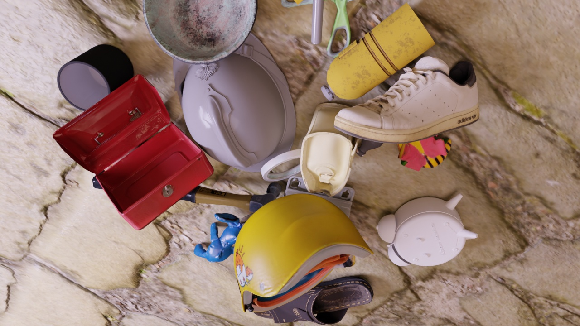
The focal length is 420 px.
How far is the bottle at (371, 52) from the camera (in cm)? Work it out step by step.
Opposite edges: (324, 95), (421, 22)
Real span across the line of sight ≈ 17.5 cm
Span in pixels = √((421 − 324)² + (95 − 22)²) = 121 px
Distance = focal length × real span / span in pixels = 420 × 17.5 / 121 = 60.7 cm
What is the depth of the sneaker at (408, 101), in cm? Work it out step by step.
Opposite edges: (335, 126), (476, 81)
Real span across the line of sight ≈ 20.6 cm
Span in pixels = √((476 − 335)² + (126 − 81)²) = 148 px
Distance = focal length × real span / span in pixels = 420 × 20.6 / 148 = 58.5 cm
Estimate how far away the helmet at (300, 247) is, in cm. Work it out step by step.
Opposite edges: (242, 309), (363, 238)
Real span across the line of sight ≈ 22.3 cm
Span in pixels = √((363 − 242)² + (309 − 238)²) = 140 px
Distance = focal length × real span / span in pixels = 420 × 22.3 / 140 = 66.9 cm
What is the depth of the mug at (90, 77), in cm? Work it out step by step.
Opposite edges: (63, 95), (124, 53)
Real span across the line of sight ≈ 11.6 cm
Span in pixels = √((124 − 63)² + (95 − 53)²) = 74 px
Distance = focal length × real span / span in pixels = 420 × 11.6 / 74 = 65.8 cm
